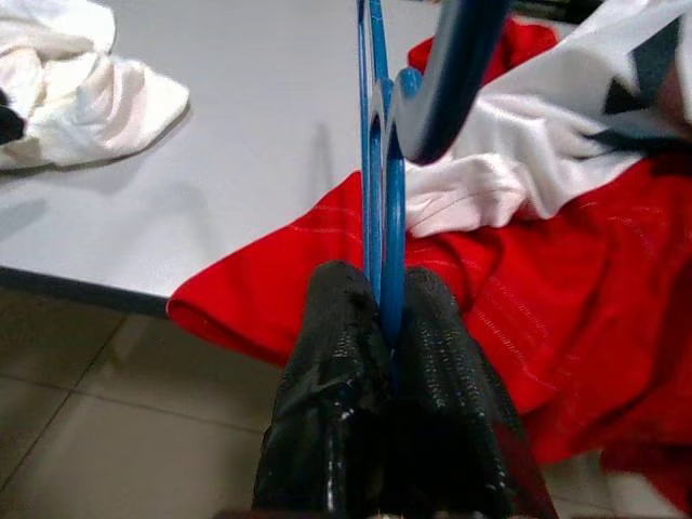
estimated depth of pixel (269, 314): 18.6 centimeters
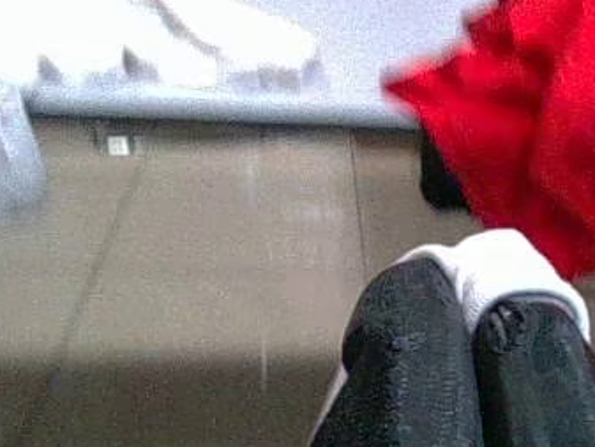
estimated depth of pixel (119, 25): 48.8 centimeters
